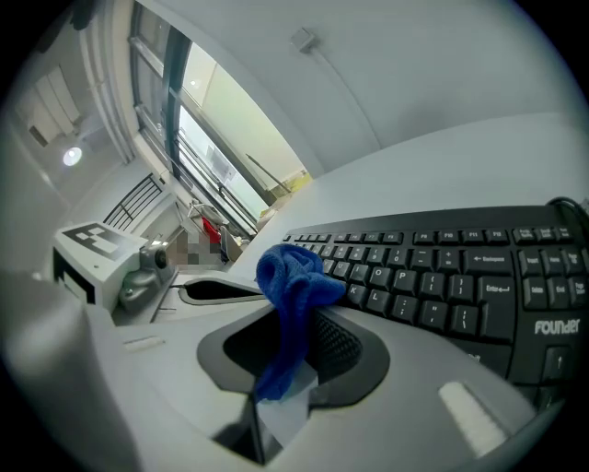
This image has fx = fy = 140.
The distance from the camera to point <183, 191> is 2.92 metres.
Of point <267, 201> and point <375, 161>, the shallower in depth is point <375, 161>.
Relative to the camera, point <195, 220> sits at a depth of 2.48 metres.
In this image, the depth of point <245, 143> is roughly 1.20 metres.
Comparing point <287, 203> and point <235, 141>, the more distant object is point <235, 141>.
